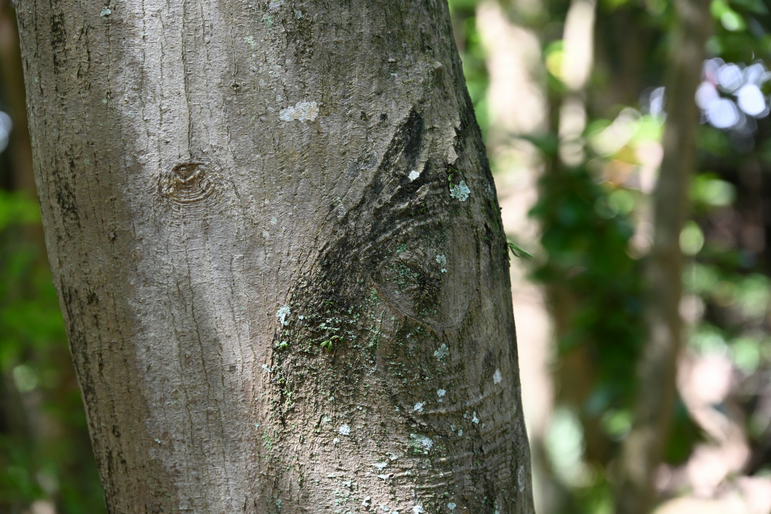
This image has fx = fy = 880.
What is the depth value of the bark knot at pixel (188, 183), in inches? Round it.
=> 19 in
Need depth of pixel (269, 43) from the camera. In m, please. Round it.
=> 0.49 m
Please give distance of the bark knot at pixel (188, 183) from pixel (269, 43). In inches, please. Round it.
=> 4 in
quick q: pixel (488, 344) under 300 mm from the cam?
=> no
